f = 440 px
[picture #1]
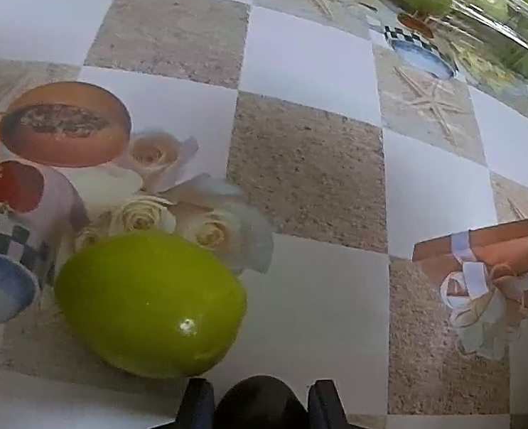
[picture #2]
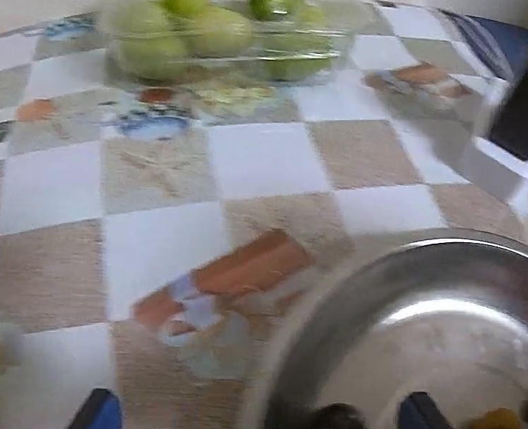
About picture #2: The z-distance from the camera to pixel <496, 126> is 0.254 meters.
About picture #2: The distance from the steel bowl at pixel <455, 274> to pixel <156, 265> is 0.156 meters.
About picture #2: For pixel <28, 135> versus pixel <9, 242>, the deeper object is pixel <28, 135>.
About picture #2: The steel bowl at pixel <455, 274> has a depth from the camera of 0.214 meters.
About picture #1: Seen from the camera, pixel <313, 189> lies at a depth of 0.170 meters.
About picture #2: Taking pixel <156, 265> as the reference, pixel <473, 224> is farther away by 0.043 meters.
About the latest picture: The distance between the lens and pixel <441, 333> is 0.209 meters.
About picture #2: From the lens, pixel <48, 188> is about 0.239 meters away.
